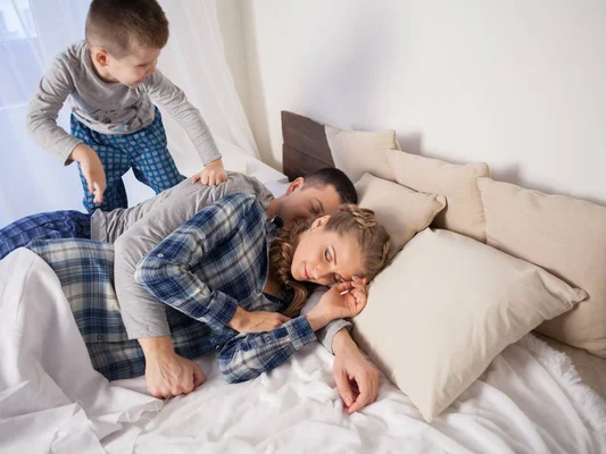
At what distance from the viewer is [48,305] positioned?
3.76 feet

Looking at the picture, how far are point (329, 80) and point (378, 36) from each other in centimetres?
40

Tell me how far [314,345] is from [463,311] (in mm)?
450

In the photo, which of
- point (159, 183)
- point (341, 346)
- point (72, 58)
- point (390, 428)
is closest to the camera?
point (390, 428)

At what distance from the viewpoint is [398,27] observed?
1555 mm

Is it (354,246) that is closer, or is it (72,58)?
(354,246)

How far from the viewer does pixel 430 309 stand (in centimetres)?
108

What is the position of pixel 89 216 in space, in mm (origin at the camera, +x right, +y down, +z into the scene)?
(-772, -39, 1614)

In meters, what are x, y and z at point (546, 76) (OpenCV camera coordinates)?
(0.63, -0.39, 1.15)

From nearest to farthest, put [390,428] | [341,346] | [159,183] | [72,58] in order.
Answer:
[390,428], [341,346], [72,58], [159,183]

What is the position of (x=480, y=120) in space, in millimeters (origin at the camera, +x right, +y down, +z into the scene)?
(538, -322, 1348)

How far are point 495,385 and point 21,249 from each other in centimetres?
126

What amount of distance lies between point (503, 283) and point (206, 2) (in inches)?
78.3

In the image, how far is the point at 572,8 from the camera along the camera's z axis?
1.06 m

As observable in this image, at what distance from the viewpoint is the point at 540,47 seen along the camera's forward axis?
3.76ft

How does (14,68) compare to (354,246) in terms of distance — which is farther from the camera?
(14,68)

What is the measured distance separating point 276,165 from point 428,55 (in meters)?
1.43

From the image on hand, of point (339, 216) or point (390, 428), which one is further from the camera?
point (339, 216)

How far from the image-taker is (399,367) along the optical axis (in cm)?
109

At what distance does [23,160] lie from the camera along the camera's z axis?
207cm

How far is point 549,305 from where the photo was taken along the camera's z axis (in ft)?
3.45

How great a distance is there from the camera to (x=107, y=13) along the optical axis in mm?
1281

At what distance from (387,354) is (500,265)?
0.36 metres
